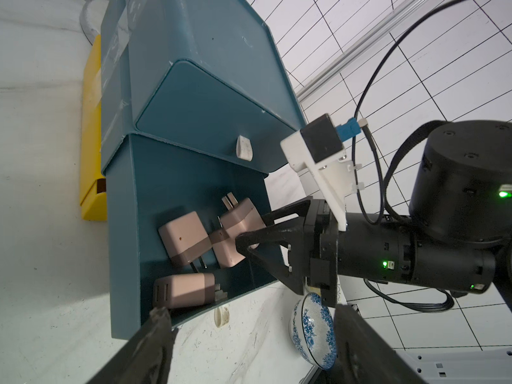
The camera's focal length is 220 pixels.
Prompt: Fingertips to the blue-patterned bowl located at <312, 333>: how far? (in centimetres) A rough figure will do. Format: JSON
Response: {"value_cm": 3}

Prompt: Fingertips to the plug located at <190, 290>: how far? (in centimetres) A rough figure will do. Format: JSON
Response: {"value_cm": 11}

